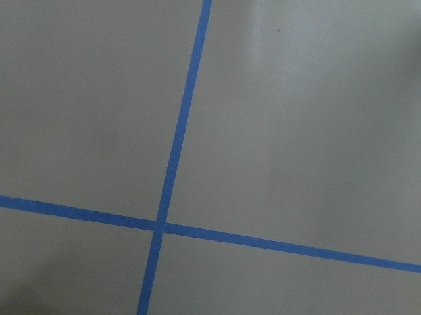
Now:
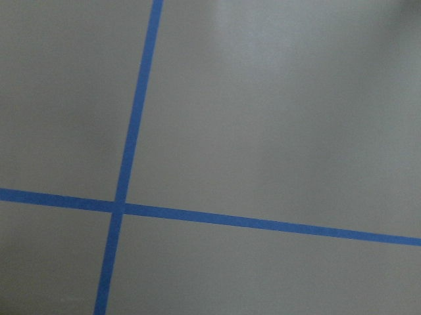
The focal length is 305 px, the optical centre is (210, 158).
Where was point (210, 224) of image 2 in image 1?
[242, 245]
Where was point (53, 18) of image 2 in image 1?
[109, 52]
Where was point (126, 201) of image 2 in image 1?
[167, 221]
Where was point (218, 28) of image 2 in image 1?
[254, 62]
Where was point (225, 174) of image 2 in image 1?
[257, 198]
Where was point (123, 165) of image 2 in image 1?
[165, 187]
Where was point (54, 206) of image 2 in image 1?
[103, 223]
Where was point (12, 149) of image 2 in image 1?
[68, 170]
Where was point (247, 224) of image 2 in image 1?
[275, 246]
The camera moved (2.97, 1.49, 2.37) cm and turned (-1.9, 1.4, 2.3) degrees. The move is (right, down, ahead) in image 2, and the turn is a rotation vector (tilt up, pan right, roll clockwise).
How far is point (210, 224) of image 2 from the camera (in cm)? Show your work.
Same point in image 1: (242, 245)
Lens distortion: small
Corrected for the turn = (242, 245) rotated by (1.9, -1.4, -2.3) degrees = (237, 233)
Disparity in x = 237 - 210 = 27 px
Pixels from centre = 237 - 210 = 27 px
Depth = (focal length * move right - pixels from centre * move ahead) / disparity = (305 * 2.97 - 27 * 2.37) / 27 = (905.85 - 63.99) / 27 = 841.86 / 27 = 31.2 cm
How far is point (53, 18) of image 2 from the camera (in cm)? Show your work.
Same point in image 1: (109, 52)
Lens distortion: small
Corrected for the turn = (109, 52) rotated by (1.9, -1.4, -2.3) degrees = (95, 44)
Disparity in x = 95 - 53 = 42 px
Pixels from centre = 95 - 210 = -115 px
Depth = (focal length * move right - pixels from centre * move ahead) / disparity = (305 * 2.97 - (-115) * 2.37) / 42 = (905.85 - (-272.55)) / 42 = 1178.4 / 42 = 28.1 cm
